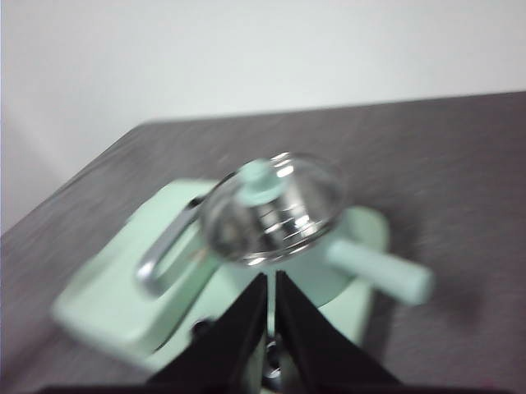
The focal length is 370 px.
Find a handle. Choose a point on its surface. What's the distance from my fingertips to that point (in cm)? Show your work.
Where the fingertips would meet: pixel (272, 284), depth ≈ 12.3 cm
Handle: pixel (400, 278), depth ≈ 28.9 cm
Forward = object depth − fingertip depth = 28.9 − 12.3 = 16.6 cm
Right of the fingertips ≈ 10.1 cm
Down from the fingertips ≈ 3.5 cm
Total distance = √(forward² + right² + down²) = √(16.6² + 10.1² + 3.5²) = 19.7 cm
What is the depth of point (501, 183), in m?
0.484
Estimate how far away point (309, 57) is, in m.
0.755
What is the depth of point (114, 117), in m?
1.143
